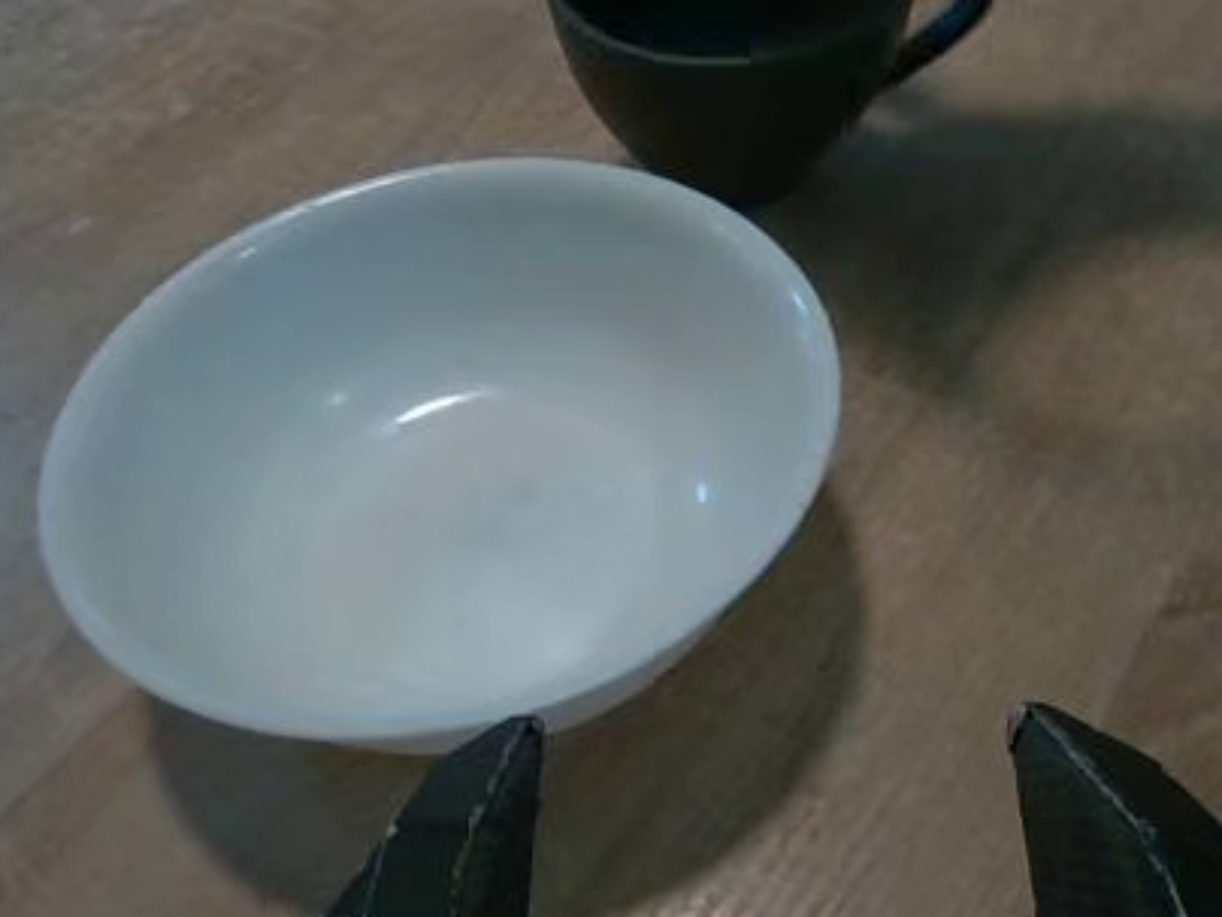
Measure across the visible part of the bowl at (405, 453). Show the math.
Physical span ~ 15.2 cm
Opposite edges: (43, 453), (830, 453)
Span in the image = 830 - 43 = 787 px
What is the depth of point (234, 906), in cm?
23.5
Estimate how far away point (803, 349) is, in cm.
24.8
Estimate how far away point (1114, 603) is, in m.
0.260
